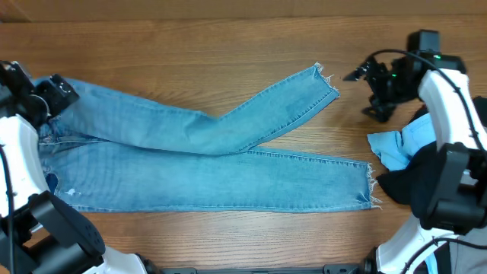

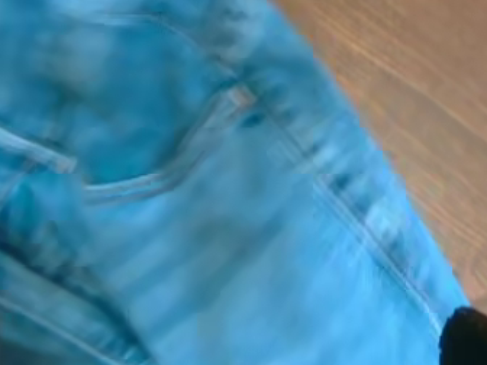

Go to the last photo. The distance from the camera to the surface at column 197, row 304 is 258 millimetres.
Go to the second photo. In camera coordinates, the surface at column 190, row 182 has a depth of 263 millimetres.
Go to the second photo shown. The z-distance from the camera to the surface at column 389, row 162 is 311 millimetres.
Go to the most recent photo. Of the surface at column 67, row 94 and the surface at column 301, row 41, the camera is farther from the surface at column 301, row 41.
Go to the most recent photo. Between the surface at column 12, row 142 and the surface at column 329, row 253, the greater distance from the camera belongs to the surface at column 329, row 253.
